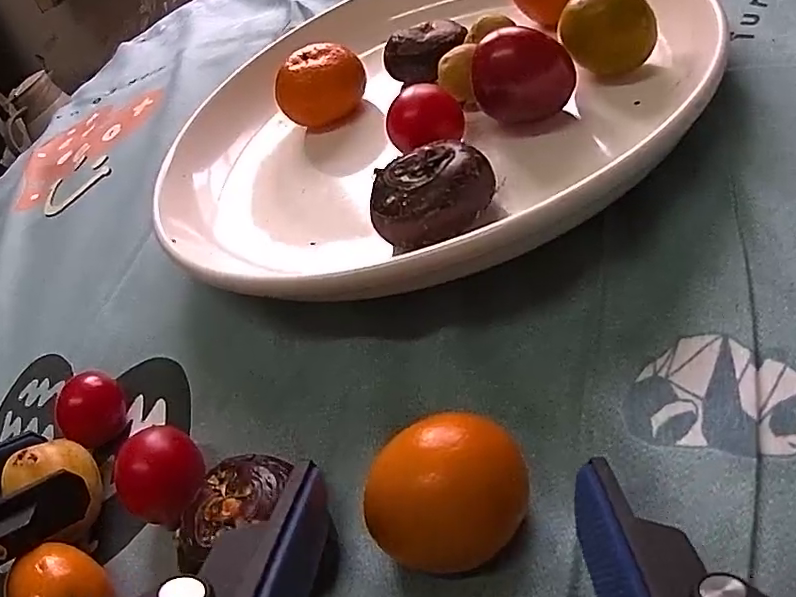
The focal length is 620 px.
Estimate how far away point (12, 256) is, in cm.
34.0
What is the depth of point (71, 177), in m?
0.38
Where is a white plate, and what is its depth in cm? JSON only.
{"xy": [259, 205], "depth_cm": 25.9}
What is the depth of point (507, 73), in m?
0.21
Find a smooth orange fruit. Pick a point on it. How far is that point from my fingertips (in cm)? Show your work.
Where the fingertips would meet: pixel (459, 488), depth ≈ 12.9 cm
Smooth orange fruit: pixel (448, 485), depth ≈ 12.1 cm
Ahead = object depth − fingertip depth = 12.1 − 12.9 = -0.8 cm
Right of the fingertips ≈ -0.2 cm
Down from the fingertips ≈ -0.3 cm
Straight-line distance = √(ahead² + right² + down²) = √((-0.8)² + (-0.2)² + (-0.3)²) = 0.9 cm
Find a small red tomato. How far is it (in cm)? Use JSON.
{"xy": [159, 471], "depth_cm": 16.4}
